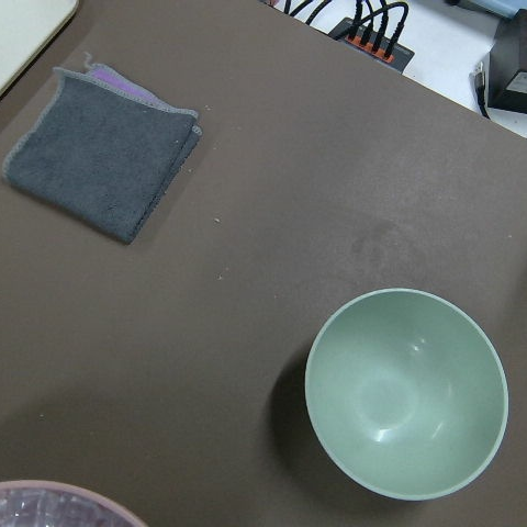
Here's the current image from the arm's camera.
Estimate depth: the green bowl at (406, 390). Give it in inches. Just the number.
14.9
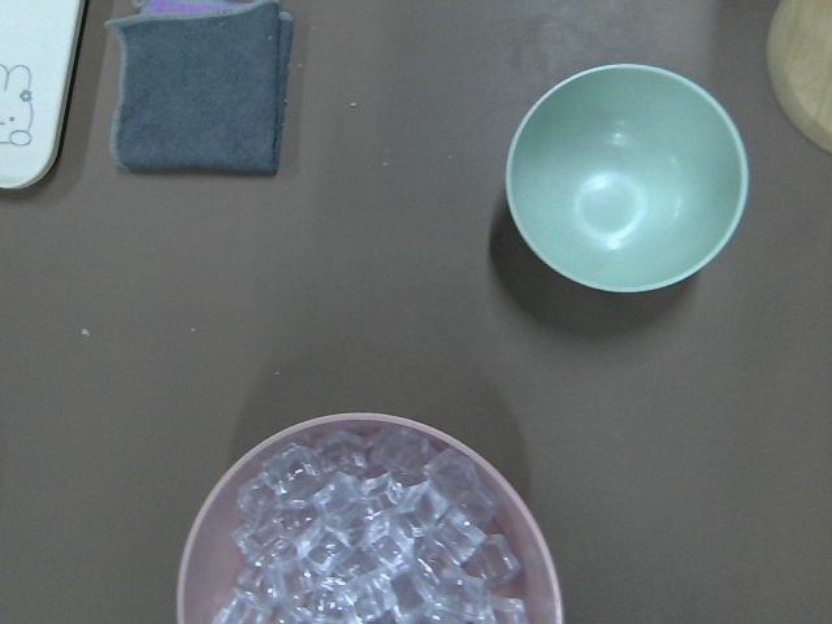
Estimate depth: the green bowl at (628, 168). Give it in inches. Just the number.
15.4
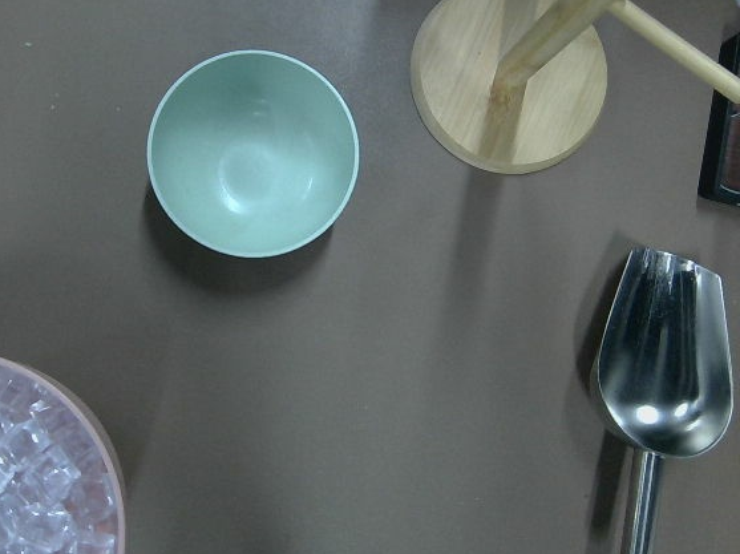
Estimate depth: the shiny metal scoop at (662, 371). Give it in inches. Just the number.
16.8
